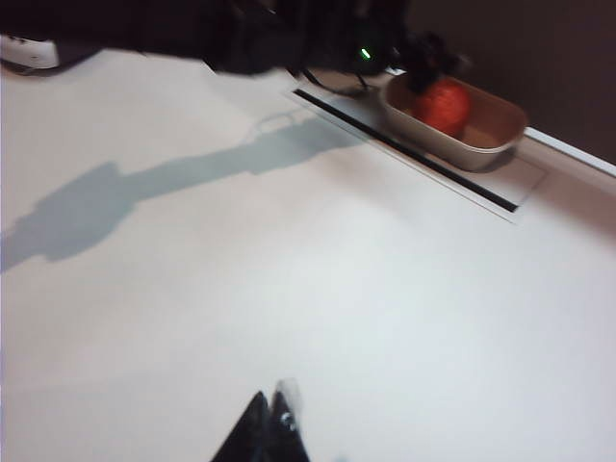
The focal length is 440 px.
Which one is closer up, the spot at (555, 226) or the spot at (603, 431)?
The spot at (603, 431)
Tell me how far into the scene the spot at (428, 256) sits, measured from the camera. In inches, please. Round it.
19 inches
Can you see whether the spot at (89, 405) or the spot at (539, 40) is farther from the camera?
The spot at (539, 40)
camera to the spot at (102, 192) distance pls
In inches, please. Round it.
22 inches
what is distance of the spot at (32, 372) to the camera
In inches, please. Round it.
16 inches
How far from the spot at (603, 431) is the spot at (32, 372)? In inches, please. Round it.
20 inches
